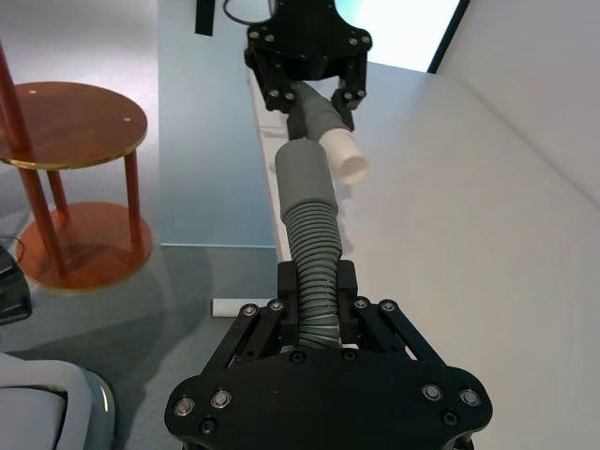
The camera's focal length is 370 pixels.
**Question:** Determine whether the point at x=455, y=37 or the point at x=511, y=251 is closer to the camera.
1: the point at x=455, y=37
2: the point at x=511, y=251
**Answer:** 2

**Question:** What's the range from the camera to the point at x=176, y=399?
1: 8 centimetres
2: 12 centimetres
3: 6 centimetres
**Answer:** 2

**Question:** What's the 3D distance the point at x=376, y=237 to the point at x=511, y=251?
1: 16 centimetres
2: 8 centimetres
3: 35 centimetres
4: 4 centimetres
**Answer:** 1

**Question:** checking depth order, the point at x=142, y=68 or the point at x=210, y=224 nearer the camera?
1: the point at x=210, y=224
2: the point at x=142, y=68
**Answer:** 1

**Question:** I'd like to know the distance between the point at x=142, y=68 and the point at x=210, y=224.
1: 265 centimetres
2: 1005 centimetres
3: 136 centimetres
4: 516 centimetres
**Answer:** 3

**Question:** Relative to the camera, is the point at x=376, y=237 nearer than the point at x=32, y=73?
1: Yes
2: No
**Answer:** 1

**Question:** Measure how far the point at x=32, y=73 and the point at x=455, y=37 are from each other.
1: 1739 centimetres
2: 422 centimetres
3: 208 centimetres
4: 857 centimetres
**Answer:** 3

